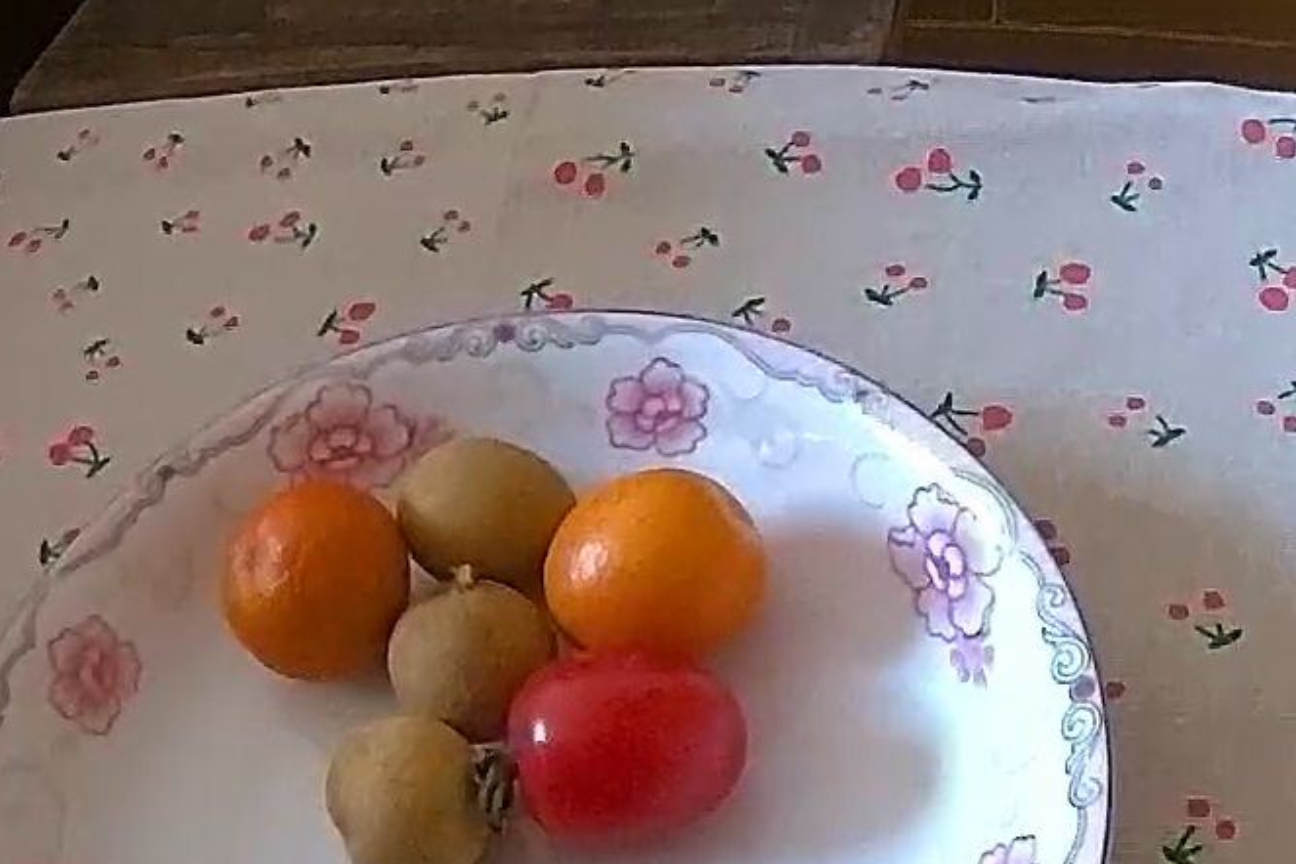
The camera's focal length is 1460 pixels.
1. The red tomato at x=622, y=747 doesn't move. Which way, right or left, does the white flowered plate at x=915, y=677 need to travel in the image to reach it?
Left
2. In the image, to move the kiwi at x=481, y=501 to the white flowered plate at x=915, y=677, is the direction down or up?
Down
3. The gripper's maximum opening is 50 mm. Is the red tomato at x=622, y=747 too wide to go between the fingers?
No
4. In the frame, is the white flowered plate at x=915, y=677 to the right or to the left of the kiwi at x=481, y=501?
Right
